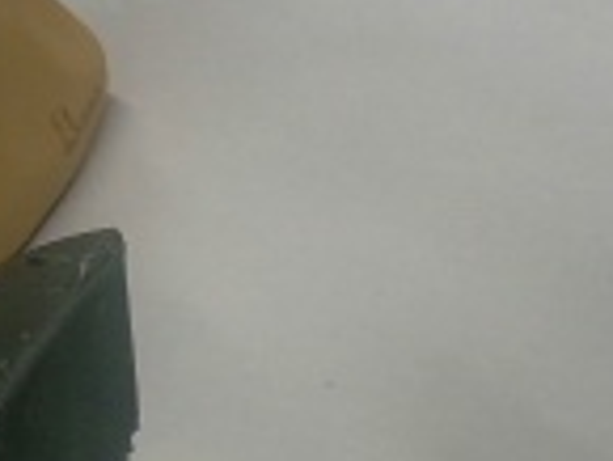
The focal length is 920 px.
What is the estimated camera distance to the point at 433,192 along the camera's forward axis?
0.630ft

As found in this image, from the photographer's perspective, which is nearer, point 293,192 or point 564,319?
point 564,319

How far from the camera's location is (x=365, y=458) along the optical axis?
0.524 ft

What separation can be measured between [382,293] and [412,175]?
30 mm

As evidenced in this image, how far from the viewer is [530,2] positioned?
0.723ft

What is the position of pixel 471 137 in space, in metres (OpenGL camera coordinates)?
(0.036, 0.020, -0.199)

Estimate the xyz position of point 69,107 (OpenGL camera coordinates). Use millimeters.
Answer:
(-52, 27, -208)

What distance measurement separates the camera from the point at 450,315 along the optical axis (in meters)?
0.173

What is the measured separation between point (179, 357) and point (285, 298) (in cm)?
2.4

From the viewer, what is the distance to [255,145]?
21.2cm

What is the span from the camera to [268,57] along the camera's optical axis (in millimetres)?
230

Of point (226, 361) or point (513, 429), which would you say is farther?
point (226, 361)

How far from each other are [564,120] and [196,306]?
8.7 cm

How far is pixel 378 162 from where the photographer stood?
201mm

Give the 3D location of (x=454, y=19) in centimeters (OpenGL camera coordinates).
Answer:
(3.6, 5.0, -22.2)

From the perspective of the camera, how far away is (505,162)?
193 millimetres

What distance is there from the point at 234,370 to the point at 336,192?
0.046 metres

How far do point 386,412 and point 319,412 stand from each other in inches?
0.50

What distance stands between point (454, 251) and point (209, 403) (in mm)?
56

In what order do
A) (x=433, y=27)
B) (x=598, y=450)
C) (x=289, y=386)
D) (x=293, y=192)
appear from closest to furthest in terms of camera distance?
1. (x=598, y=450)
2. (x=289, y=386)
3. (x=293, y=192)
4. (x=433, y=27)

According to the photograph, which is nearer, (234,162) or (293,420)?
(293,420)

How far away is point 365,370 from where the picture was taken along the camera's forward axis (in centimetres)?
17.0

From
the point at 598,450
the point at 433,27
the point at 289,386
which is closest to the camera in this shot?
the point at 598,450
